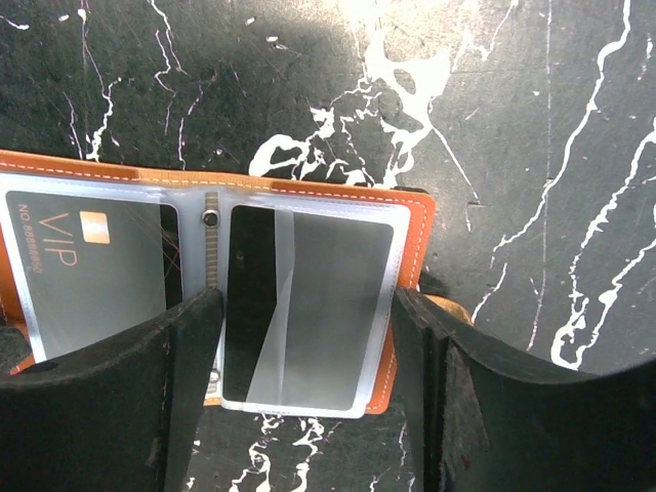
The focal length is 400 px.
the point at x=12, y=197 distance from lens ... 5 inches
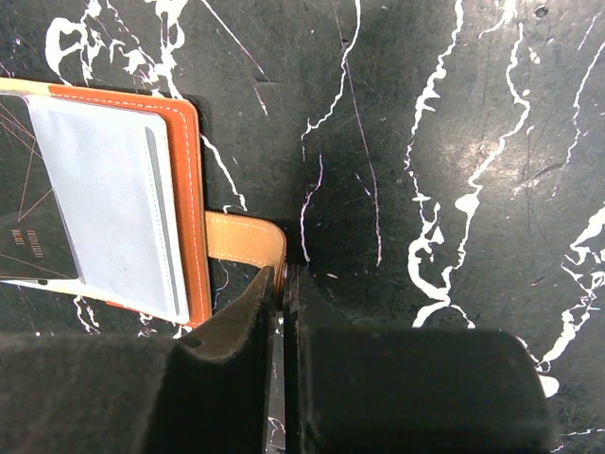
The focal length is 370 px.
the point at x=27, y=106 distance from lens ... 5 inches
